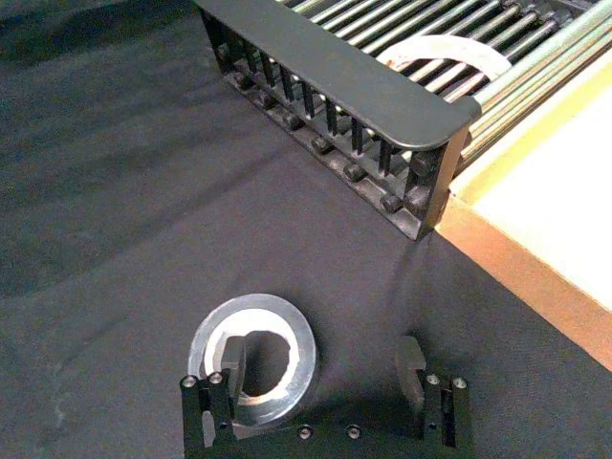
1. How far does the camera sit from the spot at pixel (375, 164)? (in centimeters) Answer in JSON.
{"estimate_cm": 22.2}
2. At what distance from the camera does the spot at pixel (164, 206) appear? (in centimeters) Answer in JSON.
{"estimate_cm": 25.4}
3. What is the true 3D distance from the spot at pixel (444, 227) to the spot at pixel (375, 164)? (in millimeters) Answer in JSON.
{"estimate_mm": 53}
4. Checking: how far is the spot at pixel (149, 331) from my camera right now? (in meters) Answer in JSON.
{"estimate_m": 0.210}
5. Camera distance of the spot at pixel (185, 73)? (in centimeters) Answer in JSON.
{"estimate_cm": 32.8}
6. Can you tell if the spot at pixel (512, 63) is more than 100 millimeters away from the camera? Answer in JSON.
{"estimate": true}
